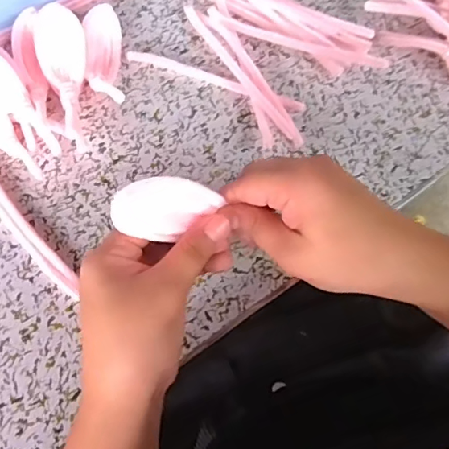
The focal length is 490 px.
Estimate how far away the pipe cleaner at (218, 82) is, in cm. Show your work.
Opposite edges: (127, 52), (304, 106)
Actual size ≈ 14.4 cm
Apparent size = √((304 - 127)² + (106 - 52)²) = 185 px
Depth = focal length · actual size / apparent size = 490 · 14.4 / 185 = 38.1 cm
